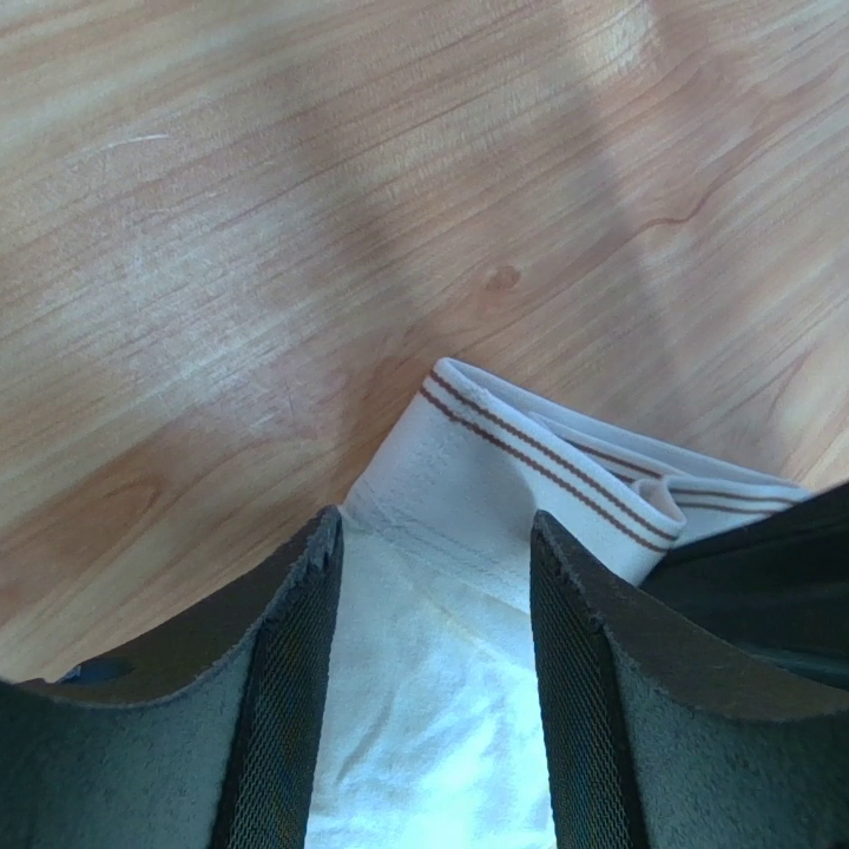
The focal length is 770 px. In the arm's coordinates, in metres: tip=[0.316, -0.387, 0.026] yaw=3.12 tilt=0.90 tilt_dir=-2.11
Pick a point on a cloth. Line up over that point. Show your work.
Cloth: at (429, 782)
Spot straight below the gripper: (414, 521)
Offset right in the picture ≈ 0.009 m
Offset up in the picture ≈ -0.065 m
Picture right, in the arm's axes = (cos(yaw), sin(yaw)) = (cos(3.12), sin(3.12)) = (-1.000, 0.022)
Picture up, in the arm's axes = (-sin(yaw), cos(yaw)) = (-0.022, -1.000)
Move = offset right × picture right + offset up × picture up = 0.009 × (-1.000, 0.022) + (-0.065) × (-0.022, -1.000) = (-0.008, 0.065) m
Target = tip + move = (0.316, -0.387) + (-0.008, 0.065) = (0.308, -0.322) m
Length of the move = √((-0.008)² + 0.065²) = 0.065 m
Lined up to begin with (within 0.02 m)? 0.065 ≥ 0.02, so no
